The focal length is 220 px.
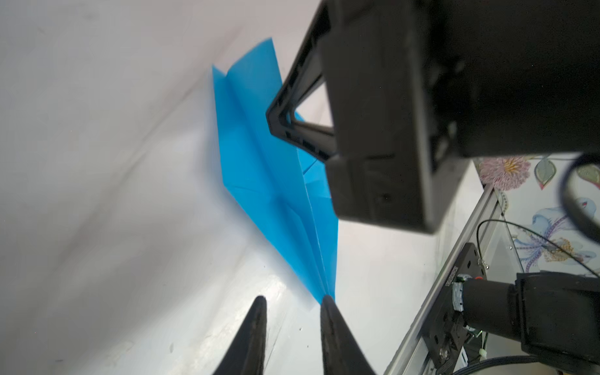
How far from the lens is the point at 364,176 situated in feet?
0.193

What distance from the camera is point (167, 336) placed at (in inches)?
5.30

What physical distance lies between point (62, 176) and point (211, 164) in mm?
81

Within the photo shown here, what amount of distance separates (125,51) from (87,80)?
30mm

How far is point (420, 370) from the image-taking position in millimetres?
268

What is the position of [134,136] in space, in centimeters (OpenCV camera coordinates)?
(-10.9, -3.1, 14.0)

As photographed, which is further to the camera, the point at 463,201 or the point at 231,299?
the point at 463,201

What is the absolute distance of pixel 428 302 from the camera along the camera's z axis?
298mm

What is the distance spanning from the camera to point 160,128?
150mm

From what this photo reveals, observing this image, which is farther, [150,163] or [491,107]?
[150,163]

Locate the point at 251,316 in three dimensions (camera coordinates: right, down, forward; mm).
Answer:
(-18, 44, 79)

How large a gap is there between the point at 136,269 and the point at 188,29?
0.170 m

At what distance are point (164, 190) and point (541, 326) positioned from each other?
0.381m

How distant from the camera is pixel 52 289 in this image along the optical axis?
0.361 ft

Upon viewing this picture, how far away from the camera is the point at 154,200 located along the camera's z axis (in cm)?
14.1

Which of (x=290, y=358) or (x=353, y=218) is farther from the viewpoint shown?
(x=290, y=358)

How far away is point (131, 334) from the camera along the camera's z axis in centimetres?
12.5

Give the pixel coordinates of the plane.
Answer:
[265,171]
